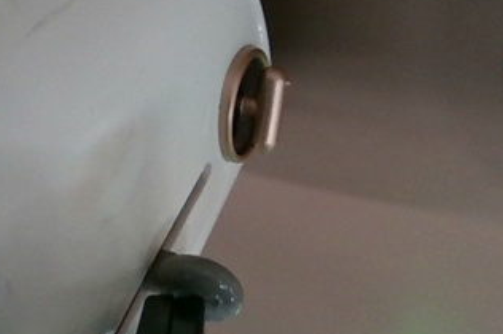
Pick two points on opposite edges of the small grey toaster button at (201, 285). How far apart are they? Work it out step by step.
Physical span ≈ 2.5 cm
Edge pixels: (155, 263), (240, 305)
Span in pixels = √((240 - 155)² + (305 - 263)²) = 95 px
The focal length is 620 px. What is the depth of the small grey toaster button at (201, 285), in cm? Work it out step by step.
Depth = focal length · physical span / span in pixels = 620 · 2.5 / 95 = 16.3 cm
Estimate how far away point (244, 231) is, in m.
0.350
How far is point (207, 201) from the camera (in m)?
0.197
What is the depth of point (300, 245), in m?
0.337
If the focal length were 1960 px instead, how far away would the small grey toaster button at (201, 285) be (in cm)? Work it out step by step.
Depth = focal length · physical span / span in pixels = 1960 · 2.5 / 95 = 51.6 cm
